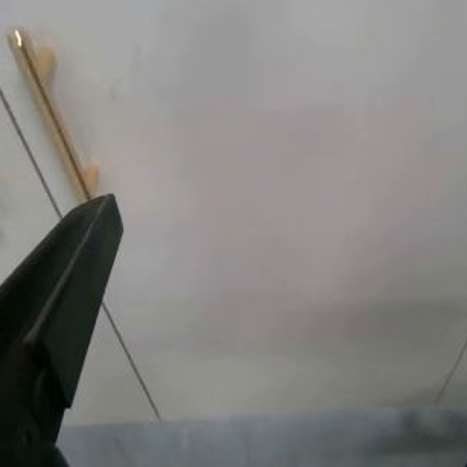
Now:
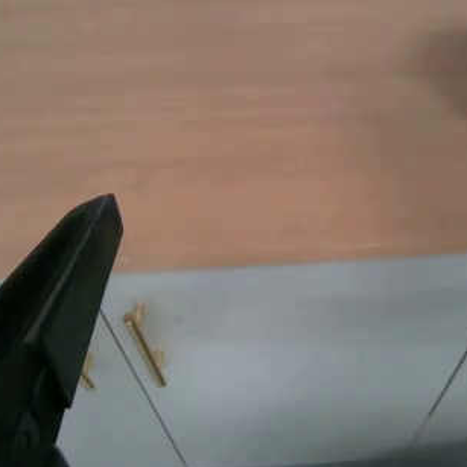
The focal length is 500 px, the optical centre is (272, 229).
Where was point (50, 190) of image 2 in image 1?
out of view
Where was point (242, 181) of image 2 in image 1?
out of view
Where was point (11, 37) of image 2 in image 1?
out of view
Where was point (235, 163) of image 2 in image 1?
out of view
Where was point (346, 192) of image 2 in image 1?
out of view
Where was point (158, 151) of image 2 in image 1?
out of view
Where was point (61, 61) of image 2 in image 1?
out of view
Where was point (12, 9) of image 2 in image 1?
out of view
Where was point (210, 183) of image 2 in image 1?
out of view
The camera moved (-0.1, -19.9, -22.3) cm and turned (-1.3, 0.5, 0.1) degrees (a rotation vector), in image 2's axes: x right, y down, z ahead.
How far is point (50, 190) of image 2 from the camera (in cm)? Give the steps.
Match in image 1: out of view, so can't triangulate
Depth by eye ≈ 46.8 cm
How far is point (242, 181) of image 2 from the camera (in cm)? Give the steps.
Match in image 1: out of view, so can't triangulate
Depth by eye ≈ 47.7 cm
